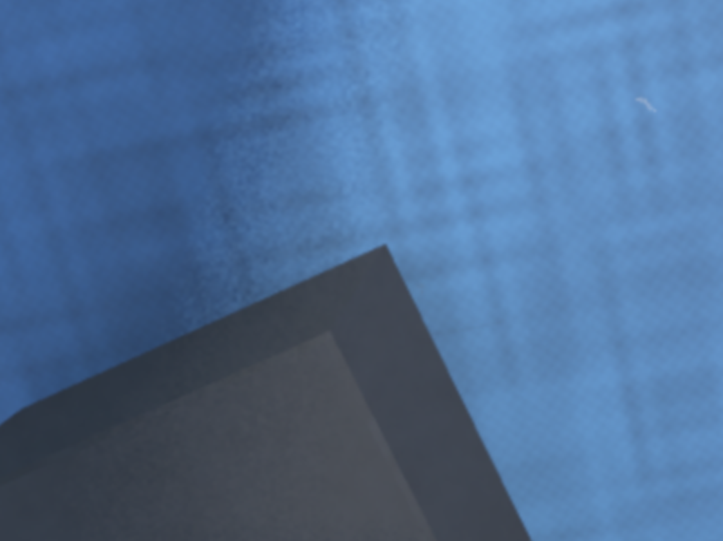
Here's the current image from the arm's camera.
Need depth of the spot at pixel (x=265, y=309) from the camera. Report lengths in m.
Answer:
Close to 0.16 m.
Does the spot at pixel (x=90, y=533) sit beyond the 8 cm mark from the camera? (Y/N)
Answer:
Y.
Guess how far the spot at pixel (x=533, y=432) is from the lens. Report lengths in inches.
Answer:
It's 7 in away.
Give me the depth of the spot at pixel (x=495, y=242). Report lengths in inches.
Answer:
Its depth is about 6 in.
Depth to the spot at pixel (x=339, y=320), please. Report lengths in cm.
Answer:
The depth is 12 cm.
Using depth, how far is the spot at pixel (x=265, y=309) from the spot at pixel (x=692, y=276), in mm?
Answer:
It comes to 70 mm.
